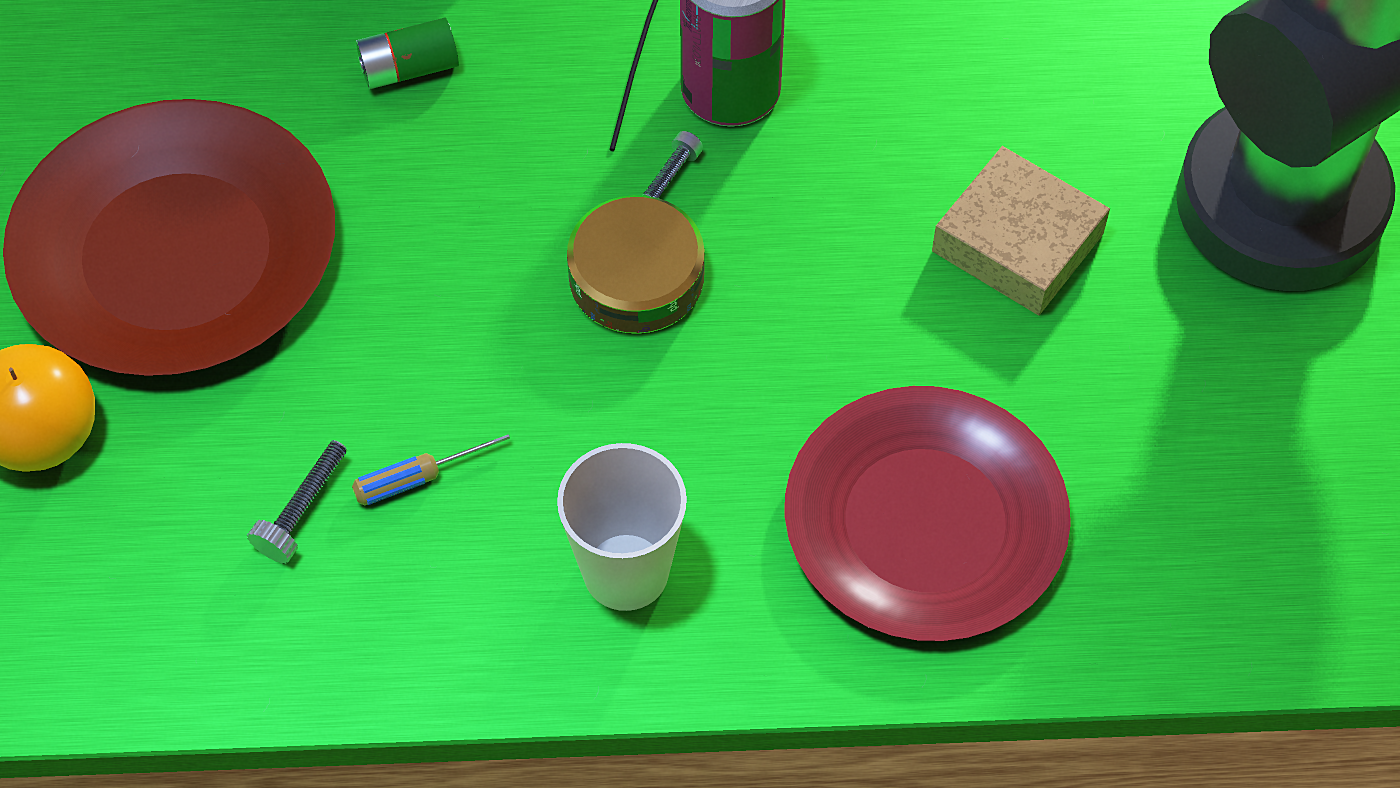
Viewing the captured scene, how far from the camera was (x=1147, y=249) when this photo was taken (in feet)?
5.059

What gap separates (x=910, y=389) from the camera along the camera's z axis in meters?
1.472

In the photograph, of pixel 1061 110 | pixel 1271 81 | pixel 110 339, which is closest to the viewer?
pixel 1271 81

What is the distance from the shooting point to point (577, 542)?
1.336 metres

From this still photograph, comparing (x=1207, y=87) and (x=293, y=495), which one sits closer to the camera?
(x=293, y=495)

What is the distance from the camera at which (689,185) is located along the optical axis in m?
1.566

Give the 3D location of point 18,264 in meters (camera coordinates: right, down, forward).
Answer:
(-0.423, -0.080, 1.510)

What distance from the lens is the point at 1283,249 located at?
1501 millimetres

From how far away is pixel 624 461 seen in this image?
1.376m

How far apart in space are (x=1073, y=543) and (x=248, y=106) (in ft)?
1.993

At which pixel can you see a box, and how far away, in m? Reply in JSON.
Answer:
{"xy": [1020, 230], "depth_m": 1.512}

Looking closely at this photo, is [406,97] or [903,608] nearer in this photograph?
[903,608]

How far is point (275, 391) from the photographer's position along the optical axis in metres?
1.490

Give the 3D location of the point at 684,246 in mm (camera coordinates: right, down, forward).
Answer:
(-10, -91, 1501)

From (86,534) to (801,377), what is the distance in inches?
17.30

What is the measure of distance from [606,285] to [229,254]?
9.65 inches

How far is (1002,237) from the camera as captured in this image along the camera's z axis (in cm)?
151.0

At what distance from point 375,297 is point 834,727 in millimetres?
401

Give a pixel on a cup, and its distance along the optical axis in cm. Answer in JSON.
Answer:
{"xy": [623, 519], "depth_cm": 142.4}
